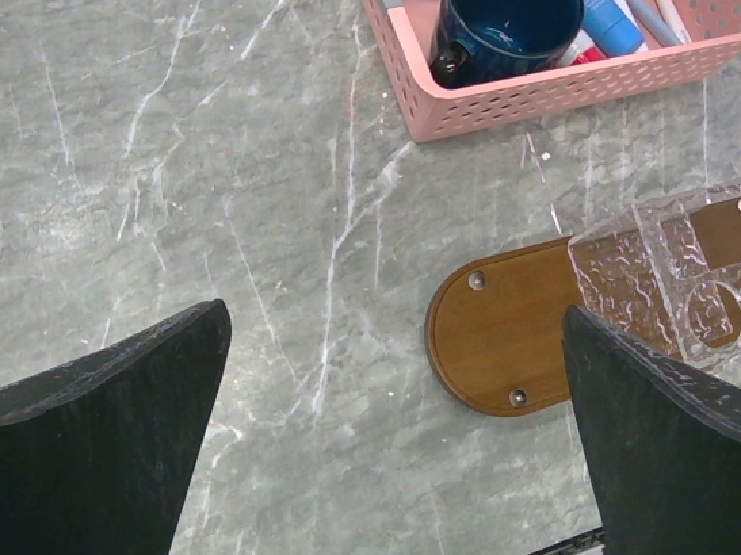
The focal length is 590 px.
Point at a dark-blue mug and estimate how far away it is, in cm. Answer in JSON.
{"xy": [508, 27], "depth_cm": 43.3}
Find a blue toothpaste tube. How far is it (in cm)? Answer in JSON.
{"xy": [611, 29], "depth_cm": 45.3}
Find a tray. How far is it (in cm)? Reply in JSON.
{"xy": [736, 7], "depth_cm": 44.9}
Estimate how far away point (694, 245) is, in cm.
32.0
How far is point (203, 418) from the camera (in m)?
0.14
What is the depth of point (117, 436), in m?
0.10
